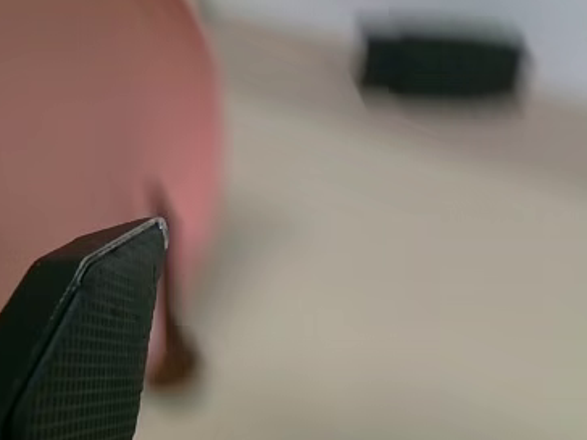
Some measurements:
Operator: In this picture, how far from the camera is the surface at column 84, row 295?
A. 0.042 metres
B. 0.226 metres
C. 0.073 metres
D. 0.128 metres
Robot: C
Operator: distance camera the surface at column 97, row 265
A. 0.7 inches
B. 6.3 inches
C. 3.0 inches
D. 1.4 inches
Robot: C
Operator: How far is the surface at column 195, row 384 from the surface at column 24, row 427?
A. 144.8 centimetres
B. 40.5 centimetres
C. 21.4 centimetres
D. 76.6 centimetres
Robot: C
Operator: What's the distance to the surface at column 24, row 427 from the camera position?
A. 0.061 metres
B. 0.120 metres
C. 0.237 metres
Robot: A
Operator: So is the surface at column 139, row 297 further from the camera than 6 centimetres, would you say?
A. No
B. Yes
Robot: B
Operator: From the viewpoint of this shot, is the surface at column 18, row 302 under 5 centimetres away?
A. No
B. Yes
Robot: A
